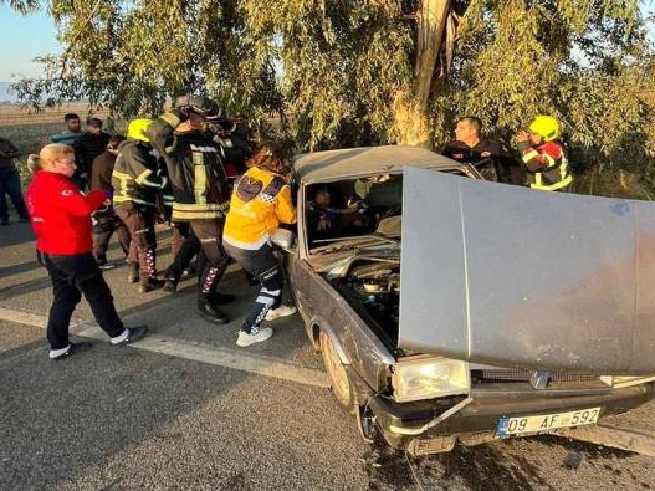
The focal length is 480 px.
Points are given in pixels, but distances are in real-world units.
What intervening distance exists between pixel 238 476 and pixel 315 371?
1.12 metres

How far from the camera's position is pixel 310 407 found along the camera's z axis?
309cm

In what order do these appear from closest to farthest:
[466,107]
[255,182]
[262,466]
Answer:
[262,466] < [255,182] < [466,107]

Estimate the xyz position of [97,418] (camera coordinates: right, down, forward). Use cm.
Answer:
(-147, 110, 308)

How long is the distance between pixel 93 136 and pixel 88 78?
0.84 meters

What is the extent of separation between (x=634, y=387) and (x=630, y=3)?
4.41 m

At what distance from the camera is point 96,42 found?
6737 millimetres

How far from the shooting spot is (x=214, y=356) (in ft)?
12.6

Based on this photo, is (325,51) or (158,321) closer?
(158,321)

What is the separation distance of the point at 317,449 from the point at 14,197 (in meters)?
8.09

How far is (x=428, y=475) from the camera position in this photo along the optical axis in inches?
97.8

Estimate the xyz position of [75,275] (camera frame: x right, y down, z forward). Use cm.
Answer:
(-192, 23, 368)

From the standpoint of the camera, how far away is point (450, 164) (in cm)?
397

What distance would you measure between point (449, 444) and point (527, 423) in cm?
39

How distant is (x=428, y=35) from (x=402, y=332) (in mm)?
5824

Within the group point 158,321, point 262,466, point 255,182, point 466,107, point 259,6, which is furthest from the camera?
point 466,107

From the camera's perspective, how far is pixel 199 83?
23.0 feet

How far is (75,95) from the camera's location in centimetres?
763

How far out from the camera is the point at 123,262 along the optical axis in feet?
21.2

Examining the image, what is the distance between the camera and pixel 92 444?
9.29 ft

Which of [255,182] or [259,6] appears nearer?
[255,182]

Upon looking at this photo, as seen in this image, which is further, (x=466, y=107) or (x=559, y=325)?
(x=466, y=107)

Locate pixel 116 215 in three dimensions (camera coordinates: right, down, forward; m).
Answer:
(-2.40, -0.34, 5.48)
